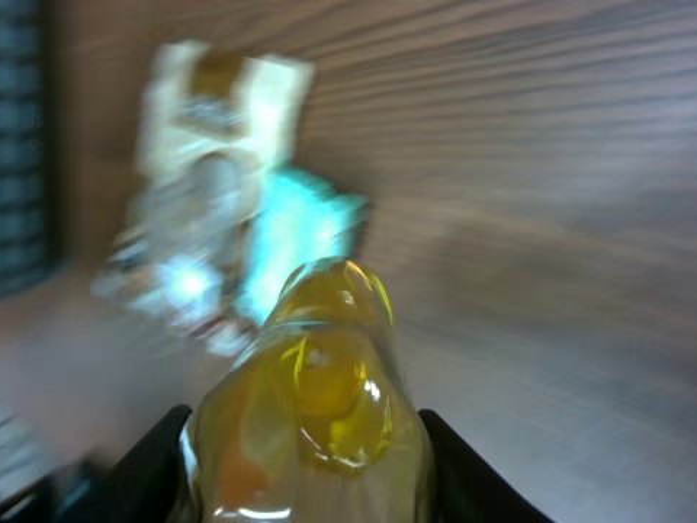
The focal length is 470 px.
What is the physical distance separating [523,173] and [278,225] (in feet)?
0.494

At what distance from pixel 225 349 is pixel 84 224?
24.7 cm

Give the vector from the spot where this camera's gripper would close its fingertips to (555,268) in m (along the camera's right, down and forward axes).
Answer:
(0.113, -0.031, 0.156)

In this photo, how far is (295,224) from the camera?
298 mm

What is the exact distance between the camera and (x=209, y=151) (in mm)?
356

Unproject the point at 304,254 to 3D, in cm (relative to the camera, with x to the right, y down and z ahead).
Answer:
(-2.9, -0.4, 30.0)

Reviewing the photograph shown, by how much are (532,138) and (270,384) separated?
0.218 meters

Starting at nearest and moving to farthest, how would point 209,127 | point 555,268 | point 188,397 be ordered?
1. point 555,268
2. point 209,127
3. point 188,397

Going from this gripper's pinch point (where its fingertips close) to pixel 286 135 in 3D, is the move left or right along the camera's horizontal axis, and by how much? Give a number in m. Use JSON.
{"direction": "left", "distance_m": 0.037}

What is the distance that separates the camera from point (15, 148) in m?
0.448

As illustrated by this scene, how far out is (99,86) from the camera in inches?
17.97

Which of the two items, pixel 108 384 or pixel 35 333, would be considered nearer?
pixel 108 384

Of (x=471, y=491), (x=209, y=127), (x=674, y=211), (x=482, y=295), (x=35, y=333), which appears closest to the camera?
(x=471, y=491)

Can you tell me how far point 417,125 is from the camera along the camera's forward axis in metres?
0.281

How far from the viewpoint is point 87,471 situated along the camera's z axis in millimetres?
560

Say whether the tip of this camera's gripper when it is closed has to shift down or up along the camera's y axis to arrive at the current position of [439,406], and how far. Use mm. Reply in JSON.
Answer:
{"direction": "down", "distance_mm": 55}

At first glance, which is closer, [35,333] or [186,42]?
[186,42]

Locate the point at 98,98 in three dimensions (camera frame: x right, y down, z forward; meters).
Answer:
(-0.256, -0.167, 0.460)

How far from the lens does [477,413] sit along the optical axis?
0.283 m

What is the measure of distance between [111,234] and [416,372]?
0.353 m

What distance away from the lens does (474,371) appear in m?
0.281

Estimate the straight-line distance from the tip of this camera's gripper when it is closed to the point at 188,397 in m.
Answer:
0.380

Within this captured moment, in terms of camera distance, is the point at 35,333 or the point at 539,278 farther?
the point at 35,333

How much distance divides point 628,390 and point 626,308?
0.134 ft

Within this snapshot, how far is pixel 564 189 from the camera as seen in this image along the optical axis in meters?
0.244

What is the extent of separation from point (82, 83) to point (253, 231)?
0.962 ft

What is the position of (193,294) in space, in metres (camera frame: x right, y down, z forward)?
(-0.120, 0.025, 0.358)
